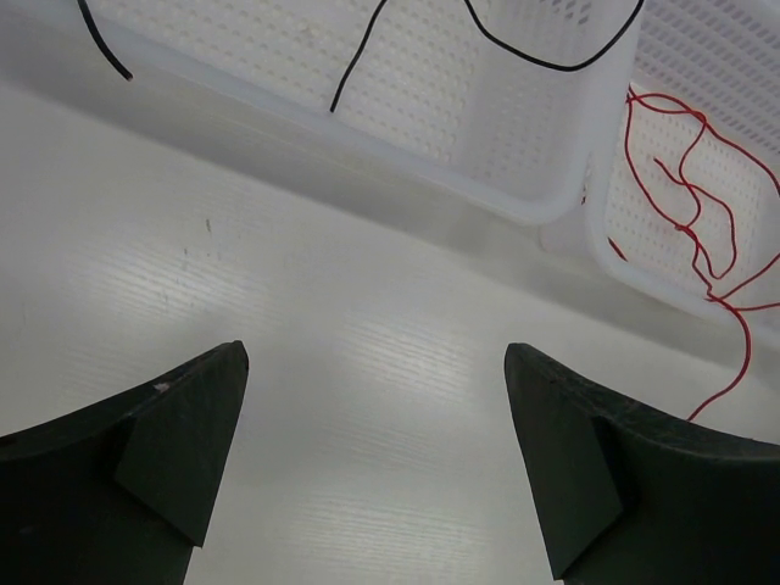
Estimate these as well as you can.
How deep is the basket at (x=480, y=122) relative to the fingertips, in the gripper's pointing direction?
About 25.7 cm, forward only.
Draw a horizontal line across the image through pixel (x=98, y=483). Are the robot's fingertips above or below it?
In the image, the robot's fingertips are above pixel (x=98, y=483).
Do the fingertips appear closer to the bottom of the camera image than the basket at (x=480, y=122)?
Yes.
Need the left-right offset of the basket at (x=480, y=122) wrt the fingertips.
Looks like 7.4 cm right.
